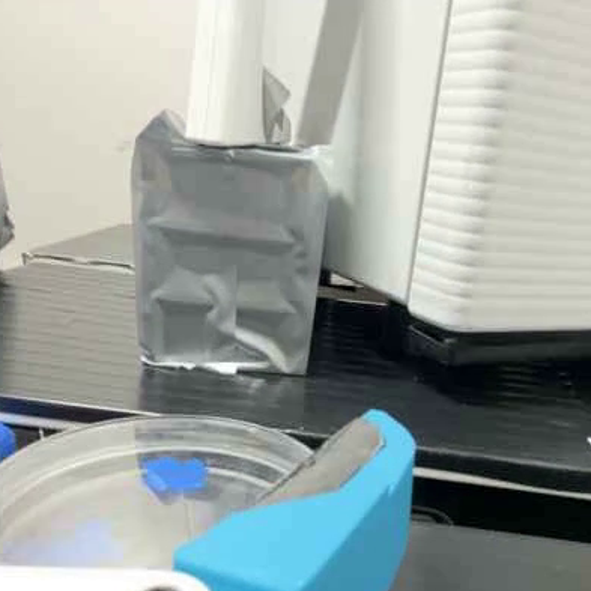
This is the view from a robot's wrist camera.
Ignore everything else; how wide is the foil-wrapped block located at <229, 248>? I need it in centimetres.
It measures about 9.3 centimetres.
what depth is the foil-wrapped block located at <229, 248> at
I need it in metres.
Roughly 0.327 metres from the viewpoint.
